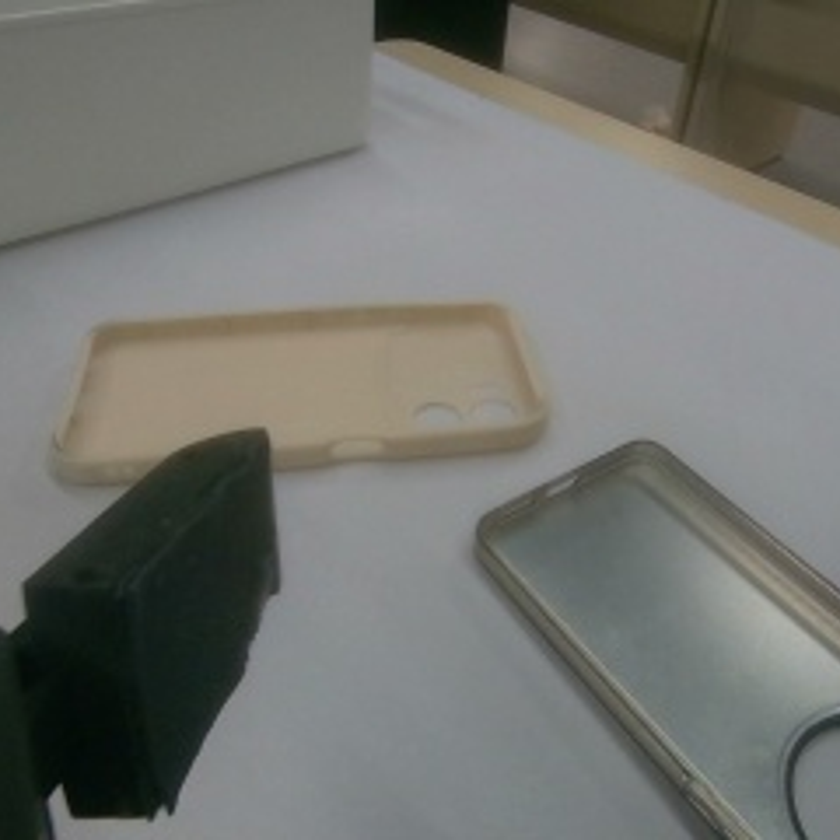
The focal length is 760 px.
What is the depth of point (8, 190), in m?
0.326
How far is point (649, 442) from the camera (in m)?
0.272
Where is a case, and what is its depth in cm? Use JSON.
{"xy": [379, 379], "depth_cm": 29.1}
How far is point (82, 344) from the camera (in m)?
0.286
